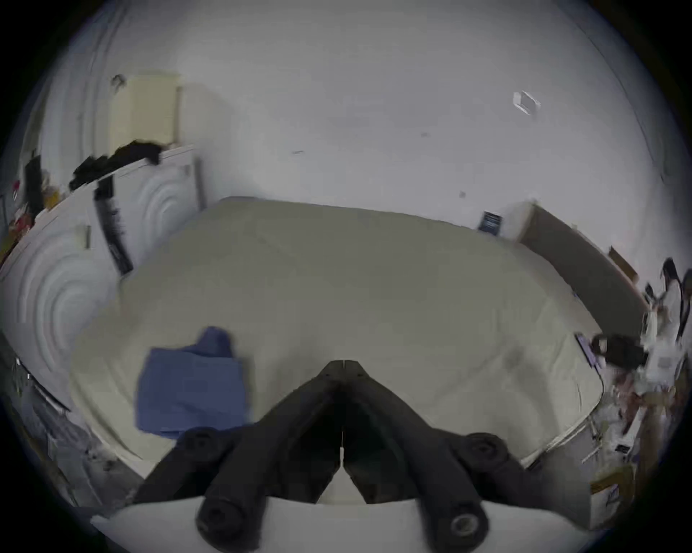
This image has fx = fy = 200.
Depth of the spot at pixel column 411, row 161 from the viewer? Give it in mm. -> 965 mm
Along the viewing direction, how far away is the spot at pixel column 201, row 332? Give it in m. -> 0.350 m
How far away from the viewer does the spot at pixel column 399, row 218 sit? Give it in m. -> 1.017 m
